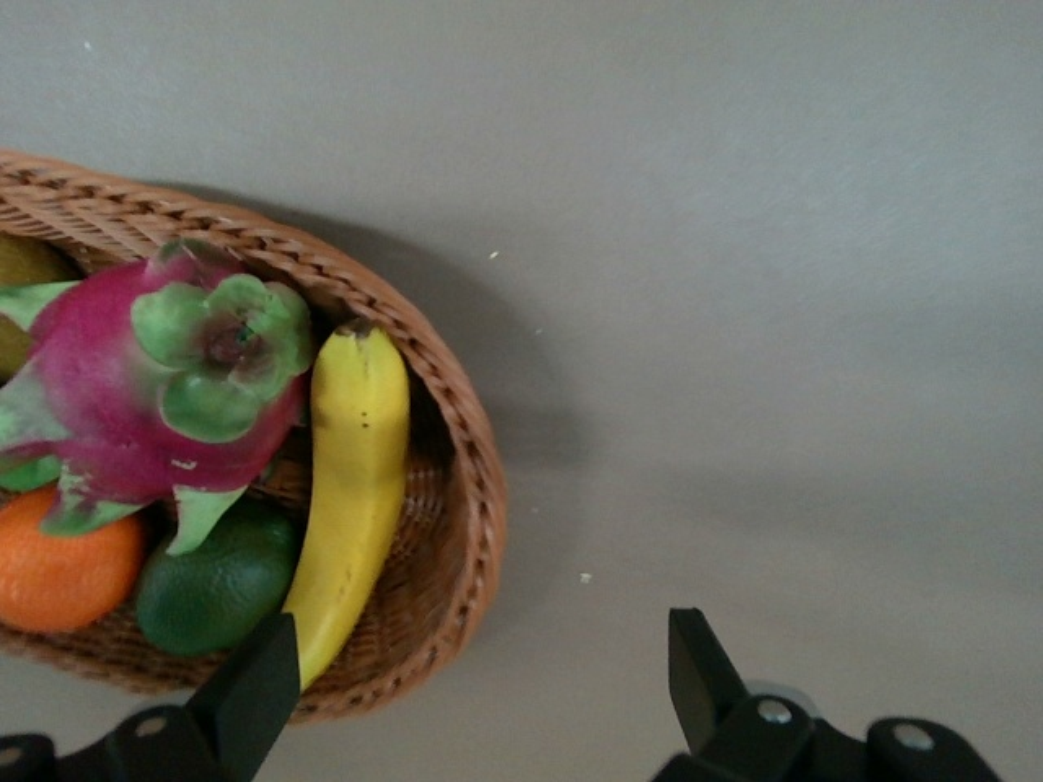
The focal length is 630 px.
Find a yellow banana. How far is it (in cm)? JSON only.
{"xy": [360, 382], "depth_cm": 22.4}
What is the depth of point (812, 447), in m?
0.30
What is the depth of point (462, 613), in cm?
27.0
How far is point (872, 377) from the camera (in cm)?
29.2
